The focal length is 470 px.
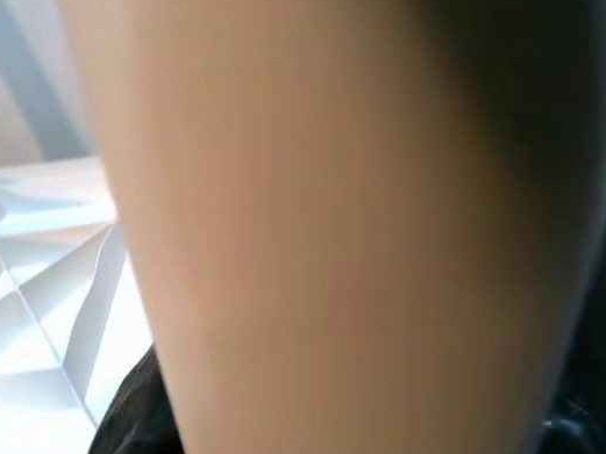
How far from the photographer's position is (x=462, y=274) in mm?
53

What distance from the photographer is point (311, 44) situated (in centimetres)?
4.5

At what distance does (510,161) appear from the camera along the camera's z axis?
0.168 feet

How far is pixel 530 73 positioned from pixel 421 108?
0.040ft

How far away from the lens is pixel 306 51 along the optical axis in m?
0.045

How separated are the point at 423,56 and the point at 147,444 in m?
0.057

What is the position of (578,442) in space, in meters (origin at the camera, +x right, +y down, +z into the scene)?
(0.036, 0.028, 0.062)

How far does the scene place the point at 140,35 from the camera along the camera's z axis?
4.3cm

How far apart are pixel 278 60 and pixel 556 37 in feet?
0.093

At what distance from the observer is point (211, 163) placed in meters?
0.050

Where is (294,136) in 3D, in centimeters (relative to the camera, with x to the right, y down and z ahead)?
(-0.1, -0.9, 4.8)

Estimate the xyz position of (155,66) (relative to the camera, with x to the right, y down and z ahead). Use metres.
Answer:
(-0.015, -0.016, 0.047)

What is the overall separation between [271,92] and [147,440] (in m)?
0.046

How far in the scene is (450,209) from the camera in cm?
5.1

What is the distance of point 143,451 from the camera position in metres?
0.059

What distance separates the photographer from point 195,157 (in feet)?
0.165
